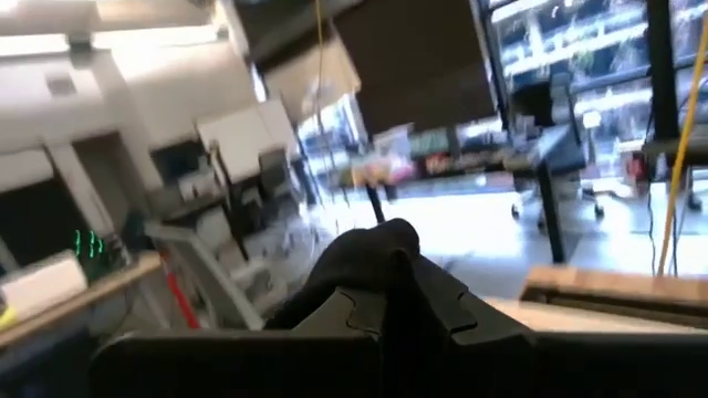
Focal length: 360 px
[INFO] distance from camera to the surface at (291,376): 3.5 cm
[INFO] farther target (the black garment at (365,276), the surface at (556,274)): the surface at (556,274)
[INFO] depth reading for the surface at (614,303): 68.4 cm
[INFO] the surface at (368,285) z-depth: 7.6 cm
[INFO] range to the surface at (227,351): 3.5 cm
[INFO] the surface at (373,304) distance to camera: 6.7 cm
[INFO] estimated depth of the surface at (459,330): 5.9 cm
[INFO] distance from the black garment at (365,276) to the surface at (556,274): 88.5 cm
